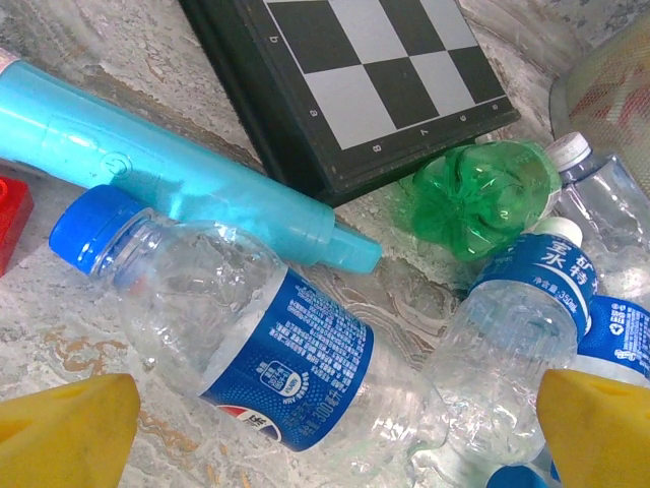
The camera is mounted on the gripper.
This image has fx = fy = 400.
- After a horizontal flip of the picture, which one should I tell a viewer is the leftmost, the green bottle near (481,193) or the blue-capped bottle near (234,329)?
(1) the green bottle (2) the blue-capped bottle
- 1
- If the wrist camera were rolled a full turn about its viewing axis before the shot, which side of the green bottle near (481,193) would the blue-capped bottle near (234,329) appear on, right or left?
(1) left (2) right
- 1
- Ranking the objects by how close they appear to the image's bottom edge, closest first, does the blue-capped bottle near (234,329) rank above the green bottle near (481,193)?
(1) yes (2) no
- 1
